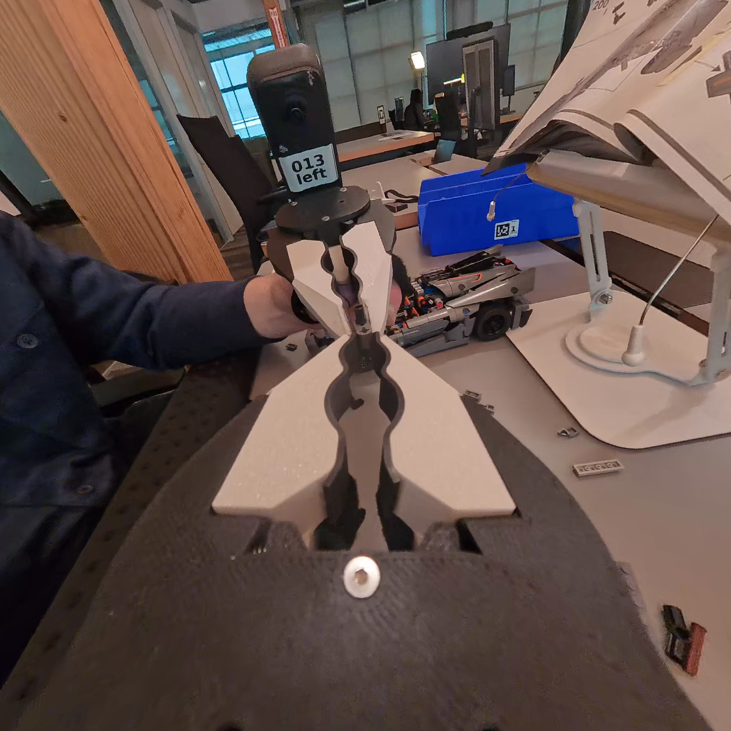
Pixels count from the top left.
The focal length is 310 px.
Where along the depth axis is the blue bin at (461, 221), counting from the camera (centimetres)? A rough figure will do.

About 55 cm

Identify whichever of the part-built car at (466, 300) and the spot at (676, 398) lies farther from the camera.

The part-built car at (466, 300)

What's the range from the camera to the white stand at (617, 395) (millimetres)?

About 277 mm

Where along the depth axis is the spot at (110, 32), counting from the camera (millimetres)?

About 573 mm

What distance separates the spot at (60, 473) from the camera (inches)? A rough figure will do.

About 12 in

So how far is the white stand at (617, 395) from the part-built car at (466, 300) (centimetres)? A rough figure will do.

About 17 cm

